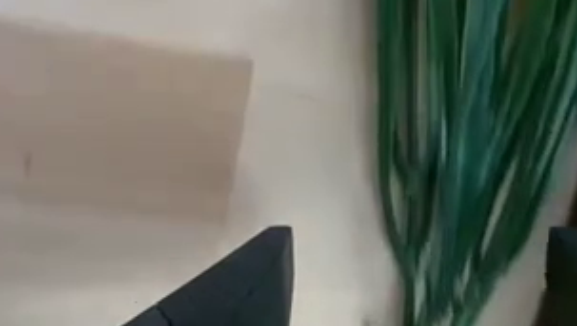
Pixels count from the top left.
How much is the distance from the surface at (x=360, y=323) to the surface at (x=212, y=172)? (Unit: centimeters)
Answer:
4.9 cm
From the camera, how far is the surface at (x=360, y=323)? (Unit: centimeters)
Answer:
13.7 cm
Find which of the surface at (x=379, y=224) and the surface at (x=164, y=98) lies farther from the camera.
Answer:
the surface at (x=379, y=224)
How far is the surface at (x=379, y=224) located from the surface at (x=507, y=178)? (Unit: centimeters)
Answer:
2.8 cm
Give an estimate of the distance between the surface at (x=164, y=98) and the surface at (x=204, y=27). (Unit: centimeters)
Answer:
1.4 cm
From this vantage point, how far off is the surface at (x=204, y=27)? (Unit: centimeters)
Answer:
10.7 cm
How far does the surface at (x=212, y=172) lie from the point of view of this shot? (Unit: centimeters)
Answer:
11.6 cm
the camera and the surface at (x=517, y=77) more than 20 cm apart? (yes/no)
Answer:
no
